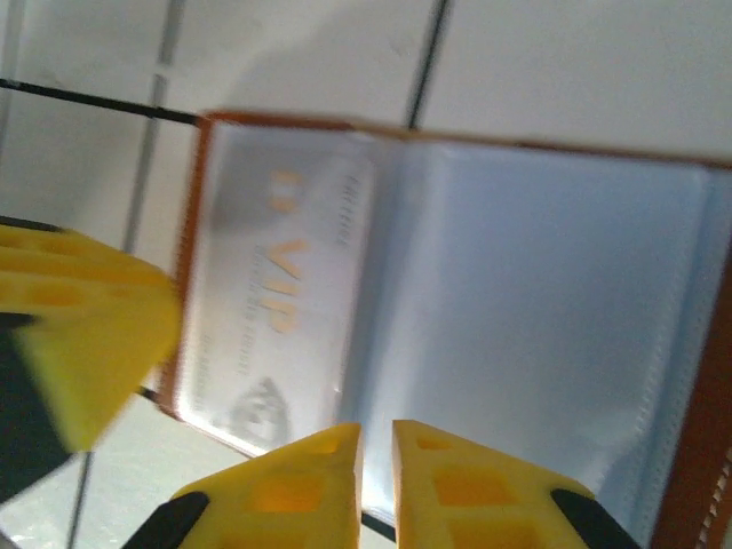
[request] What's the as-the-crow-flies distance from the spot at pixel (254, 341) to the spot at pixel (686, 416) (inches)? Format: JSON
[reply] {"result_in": 4.3}
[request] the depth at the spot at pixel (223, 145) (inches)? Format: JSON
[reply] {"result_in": 5.8}
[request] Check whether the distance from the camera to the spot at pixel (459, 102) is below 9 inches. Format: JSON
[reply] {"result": true}
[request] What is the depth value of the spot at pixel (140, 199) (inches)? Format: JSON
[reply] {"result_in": 6.6}
